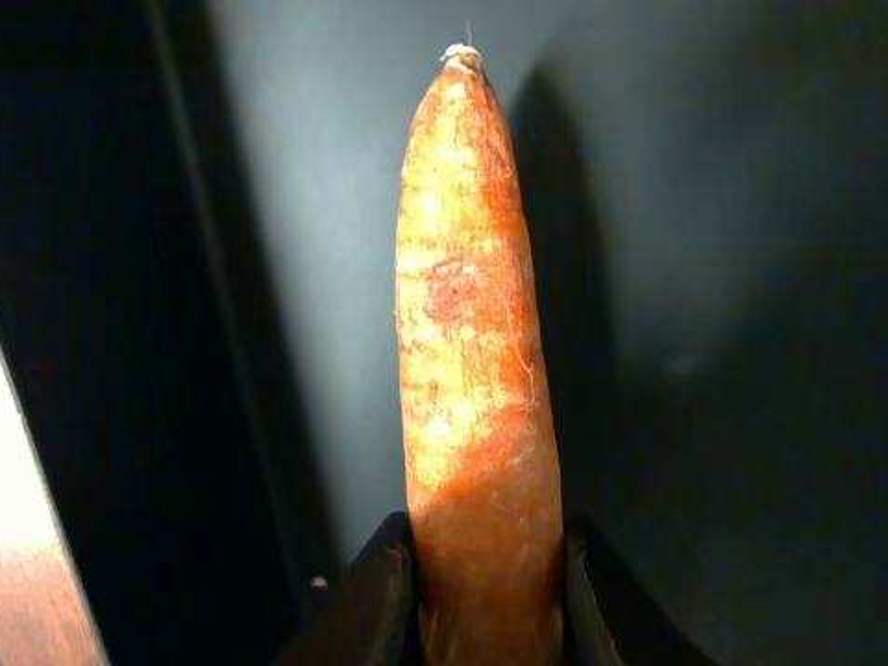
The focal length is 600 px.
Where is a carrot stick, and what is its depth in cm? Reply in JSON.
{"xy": [478, 419], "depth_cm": 8.0}
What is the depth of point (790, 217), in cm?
10.4
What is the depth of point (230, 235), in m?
0.108
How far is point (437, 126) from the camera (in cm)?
8.3
